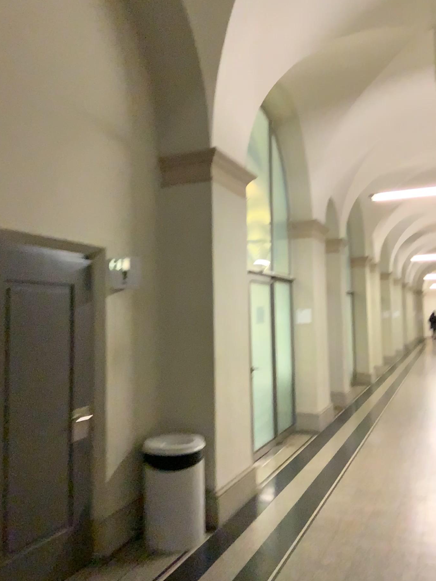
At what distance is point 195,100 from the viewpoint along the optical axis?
4.19 metres

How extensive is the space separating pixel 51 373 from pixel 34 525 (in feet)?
2.95

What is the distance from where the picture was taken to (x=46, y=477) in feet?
10.5

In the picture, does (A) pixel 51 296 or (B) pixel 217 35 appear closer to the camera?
(A) pixel 51 296

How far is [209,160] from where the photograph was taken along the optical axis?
14.2ft

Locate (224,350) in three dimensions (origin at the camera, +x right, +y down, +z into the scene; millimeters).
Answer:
(53, 509, 4391)

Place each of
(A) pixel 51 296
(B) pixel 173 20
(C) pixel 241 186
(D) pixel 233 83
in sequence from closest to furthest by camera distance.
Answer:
1. (A) pixel 51 296
2. (B) pixel 173 20
3. (D) pixel 233 83
4. (C) pixel 241 186

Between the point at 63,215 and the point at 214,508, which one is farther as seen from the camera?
the point at 214,508

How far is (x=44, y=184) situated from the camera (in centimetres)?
314

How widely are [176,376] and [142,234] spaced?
3.95 feet

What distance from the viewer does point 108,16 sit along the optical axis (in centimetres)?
380

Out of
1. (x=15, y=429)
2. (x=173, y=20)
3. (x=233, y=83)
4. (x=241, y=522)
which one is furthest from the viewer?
(x=233, y=83)

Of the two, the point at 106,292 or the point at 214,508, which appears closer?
the point at 106,292

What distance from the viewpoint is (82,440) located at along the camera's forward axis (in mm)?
3508

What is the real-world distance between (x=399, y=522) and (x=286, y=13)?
4.40m

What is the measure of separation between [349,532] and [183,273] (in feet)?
7.93

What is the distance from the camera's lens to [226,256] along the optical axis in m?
4.50

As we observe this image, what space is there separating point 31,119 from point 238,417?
3.08 meters

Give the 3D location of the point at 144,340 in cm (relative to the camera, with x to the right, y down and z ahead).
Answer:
(-60, 41, 419)

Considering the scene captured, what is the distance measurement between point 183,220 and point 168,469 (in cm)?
197

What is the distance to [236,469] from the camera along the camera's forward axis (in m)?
4.76

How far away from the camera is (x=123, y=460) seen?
148 inches

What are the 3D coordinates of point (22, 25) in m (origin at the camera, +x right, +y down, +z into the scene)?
(-1.16, -1.57, 3.00)
